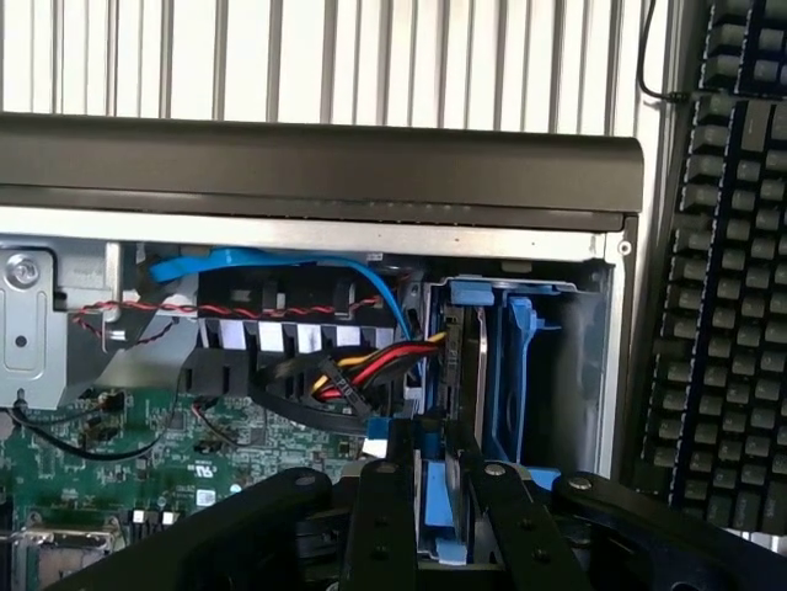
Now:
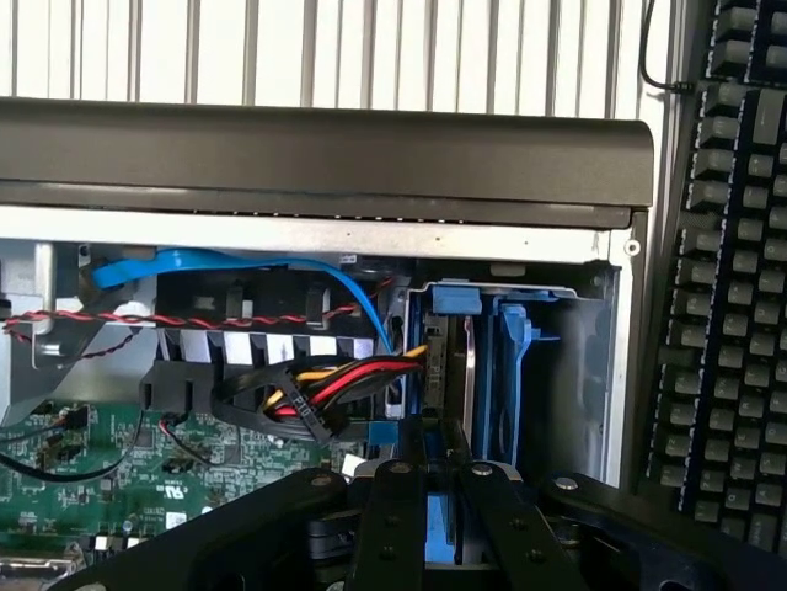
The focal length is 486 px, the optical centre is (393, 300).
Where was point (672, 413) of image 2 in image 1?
[664, 399]
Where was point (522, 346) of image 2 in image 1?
[528, 334]
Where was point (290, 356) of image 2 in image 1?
[318, 344]
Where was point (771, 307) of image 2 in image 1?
[757, 301]
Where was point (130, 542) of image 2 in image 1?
[166, 516]
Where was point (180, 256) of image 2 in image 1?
[230, 254]
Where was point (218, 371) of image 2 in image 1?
[252, 357]
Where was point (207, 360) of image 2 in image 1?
[242, 347]
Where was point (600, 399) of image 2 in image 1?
[597, 382]
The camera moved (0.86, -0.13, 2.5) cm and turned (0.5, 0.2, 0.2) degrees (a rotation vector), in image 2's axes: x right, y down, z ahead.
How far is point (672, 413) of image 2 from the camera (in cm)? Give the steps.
Same point in image 1: (664, 399)
Lens distortion: small
Without the rotation = (664, 399) rotated by (-0.5, -0.2, -0.2) degrees = (663, 402)
Parallax in y = 402 - 413 = -11 px
Pixels from centre = 402 - 300 = 102 px
Depth = (focal length * move down - pixels from centre * move ahead) / parallax = (486 * (-0.13) - 102 * 2.5) / (-11) = (-63.18 - 255) / (-11) = -318.18 / (-11) = 28.9 cm
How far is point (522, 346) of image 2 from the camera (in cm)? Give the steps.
Same point in image 1: (528, 334)
Lens distortion: small
Without the rotation = (528, 334) rotated by (-0.5, -0.2, -0.2) degrees = (526, 338)
Parallax in y = 338 - 346 = -8 px, too small to triangulate
Depth ≈ 18.6 cm
